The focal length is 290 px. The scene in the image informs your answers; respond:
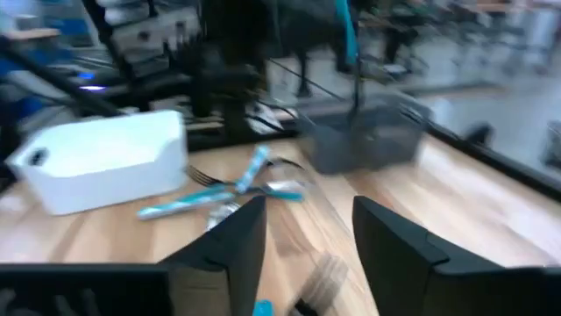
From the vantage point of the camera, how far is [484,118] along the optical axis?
3041 millimetres

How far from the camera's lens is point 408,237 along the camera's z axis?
0.072 m

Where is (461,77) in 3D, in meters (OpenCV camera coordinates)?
(2.622, -1.203, 4.227)

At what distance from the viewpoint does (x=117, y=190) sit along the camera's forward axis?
37.7 cm

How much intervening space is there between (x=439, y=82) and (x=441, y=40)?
23.14 inches

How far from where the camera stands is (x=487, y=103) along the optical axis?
346.1cm

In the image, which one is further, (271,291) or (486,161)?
(486,161)

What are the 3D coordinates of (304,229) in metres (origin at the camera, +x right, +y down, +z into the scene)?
(0.022, 0.083, 0.334)

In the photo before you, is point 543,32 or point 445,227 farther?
point 543,32

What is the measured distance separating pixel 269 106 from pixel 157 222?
1.273 ft

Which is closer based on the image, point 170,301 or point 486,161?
point 170,301

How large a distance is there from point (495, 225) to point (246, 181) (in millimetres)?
313

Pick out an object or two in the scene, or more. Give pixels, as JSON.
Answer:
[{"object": "fork", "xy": [348, 32]}]

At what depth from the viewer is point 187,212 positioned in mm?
369

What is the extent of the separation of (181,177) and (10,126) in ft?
0.859

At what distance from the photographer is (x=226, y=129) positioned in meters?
0.535

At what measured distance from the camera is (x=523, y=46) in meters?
3.793

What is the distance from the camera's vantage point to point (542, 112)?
3.064 meters
